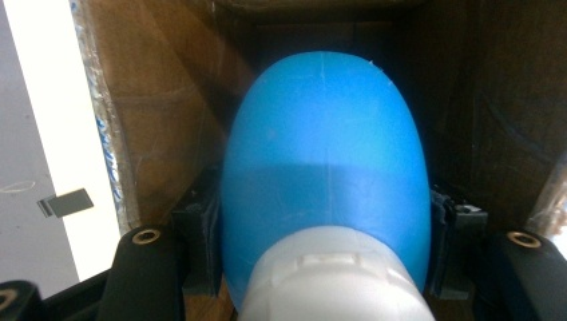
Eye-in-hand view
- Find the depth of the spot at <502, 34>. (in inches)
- About 3.0 inches
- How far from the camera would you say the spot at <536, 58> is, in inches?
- About 2.6 inches
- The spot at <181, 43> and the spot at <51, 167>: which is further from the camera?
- The spot at <51, 167>
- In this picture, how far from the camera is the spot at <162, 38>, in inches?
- About 3.3 inches
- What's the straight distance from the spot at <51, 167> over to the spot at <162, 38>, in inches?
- About 10.7 inches
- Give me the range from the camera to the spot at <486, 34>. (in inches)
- About 3.3 inches
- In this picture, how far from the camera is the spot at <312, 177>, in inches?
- About 2.8 inches
